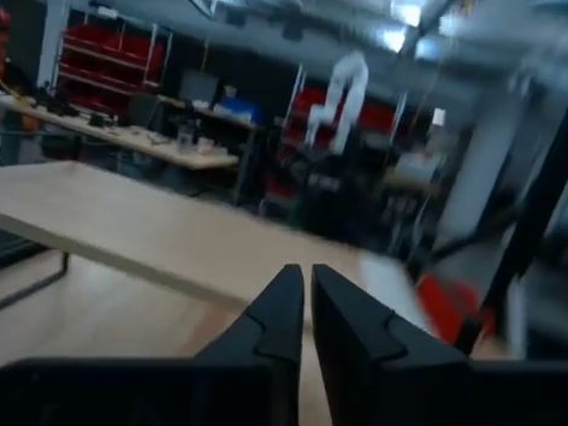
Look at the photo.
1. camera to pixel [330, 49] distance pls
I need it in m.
3.61m
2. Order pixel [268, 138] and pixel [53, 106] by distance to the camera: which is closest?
pixel [53, 106]
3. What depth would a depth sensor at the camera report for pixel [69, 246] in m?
0.27m
